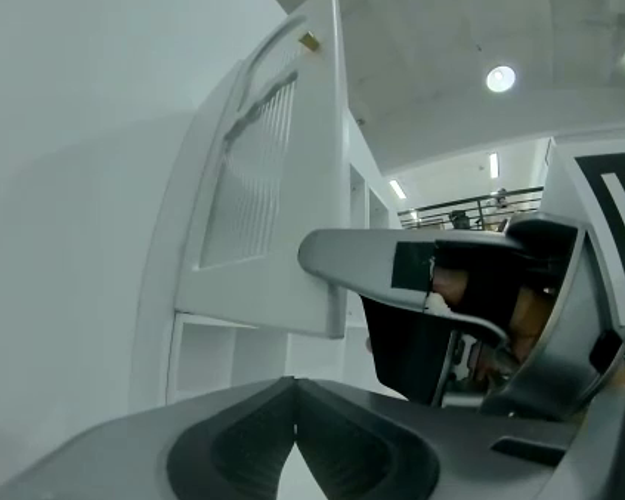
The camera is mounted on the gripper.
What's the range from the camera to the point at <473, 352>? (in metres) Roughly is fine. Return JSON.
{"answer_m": 0.10}
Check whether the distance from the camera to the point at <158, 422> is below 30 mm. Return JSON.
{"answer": false}
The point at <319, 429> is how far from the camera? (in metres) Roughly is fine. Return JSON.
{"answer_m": 0.08}
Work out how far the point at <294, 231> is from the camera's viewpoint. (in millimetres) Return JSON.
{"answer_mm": 153}
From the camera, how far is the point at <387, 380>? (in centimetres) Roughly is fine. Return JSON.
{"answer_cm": 12}
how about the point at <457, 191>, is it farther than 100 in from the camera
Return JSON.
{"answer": true}
